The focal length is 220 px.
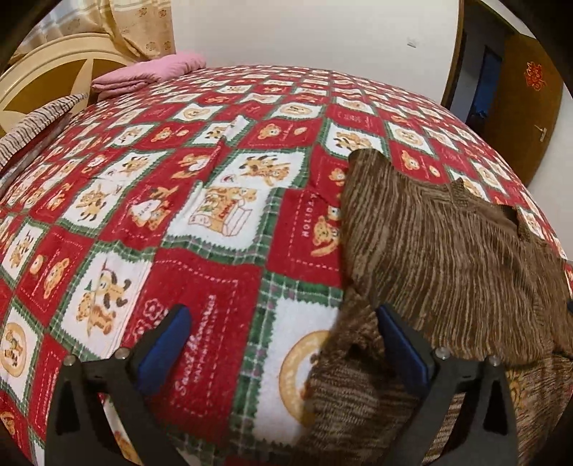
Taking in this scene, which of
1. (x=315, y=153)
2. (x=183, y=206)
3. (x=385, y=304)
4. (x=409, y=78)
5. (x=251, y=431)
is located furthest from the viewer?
(x=409, y=78)

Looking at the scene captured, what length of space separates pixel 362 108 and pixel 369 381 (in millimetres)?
421

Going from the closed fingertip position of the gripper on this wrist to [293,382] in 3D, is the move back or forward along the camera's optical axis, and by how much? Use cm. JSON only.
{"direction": "back", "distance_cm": 4.4}

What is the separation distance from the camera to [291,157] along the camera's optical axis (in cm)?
20.7

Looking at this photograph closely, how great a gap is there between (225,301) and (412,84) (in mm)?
2261

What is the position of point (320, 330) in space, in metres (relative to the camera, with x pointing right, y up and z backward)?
(0.021, -0.043, -0.103)

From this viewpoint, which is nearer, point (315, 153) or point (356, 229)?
point (356, 229)

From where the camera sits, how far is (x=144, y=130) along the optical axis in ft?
0.941

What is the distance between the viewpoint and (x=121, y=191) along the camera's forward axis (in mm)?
183

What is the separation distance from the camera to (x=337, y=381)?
80mm

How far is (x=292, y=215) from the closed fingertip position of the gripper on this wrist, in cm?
5.9

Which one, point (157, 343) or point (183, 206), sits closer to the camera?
point (157, 343)

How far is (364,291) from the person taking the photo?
0.350 ft

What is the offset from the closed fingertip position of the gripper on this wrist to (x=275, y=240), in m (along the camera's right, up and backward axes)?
(-0.002, 0.037, -0.006)

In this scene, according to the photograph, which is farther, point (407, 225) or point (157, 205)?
point (157, 205)

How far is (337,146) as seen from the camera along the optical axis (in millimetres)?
228

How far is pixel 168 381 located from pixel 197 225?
10.4 centimetres

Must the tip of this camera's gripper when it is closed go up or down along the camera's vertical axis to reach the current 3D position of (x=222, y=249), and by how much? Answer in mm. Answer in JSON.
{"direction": "up", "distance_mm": 31}

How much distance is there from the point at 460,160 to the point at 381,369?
0.383 metres

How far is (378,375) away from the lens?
0.082m

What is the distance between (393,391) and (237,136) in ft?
0.947

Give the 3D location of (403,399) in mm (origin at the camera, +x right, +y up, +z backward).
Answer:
(58, -72, -71)

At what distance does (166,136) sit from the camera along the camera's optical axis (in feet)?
0.886

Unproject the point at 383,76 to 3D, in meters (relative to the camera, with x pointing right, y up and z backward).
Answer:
(0.904, 1.466, -1.335)

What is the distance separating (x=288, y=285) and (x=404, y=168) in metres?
0.206

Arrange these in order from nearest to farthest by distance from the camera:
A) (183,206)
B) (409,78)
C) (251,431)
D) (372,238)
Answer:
1. (251,431)
2. (372,238)
3. (183,206)
4. (409,78)

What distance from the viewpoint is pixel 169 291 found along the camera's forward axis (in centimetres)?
11.5
